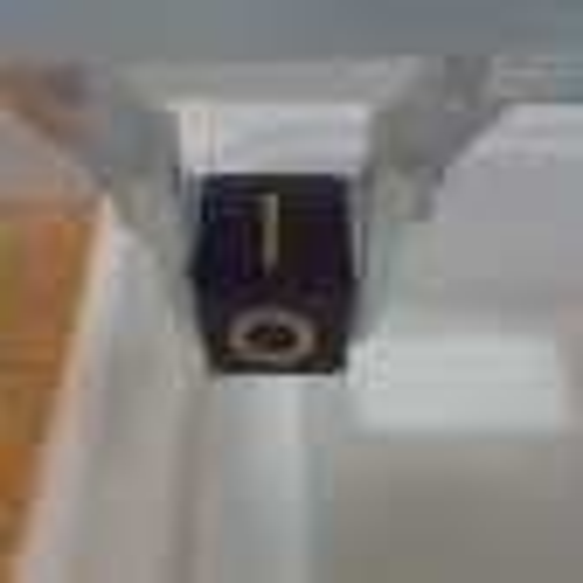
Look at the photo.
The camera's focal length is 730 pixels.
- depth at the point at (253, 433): 30.4cm
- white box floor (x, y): (315, 468)
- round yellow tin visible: No
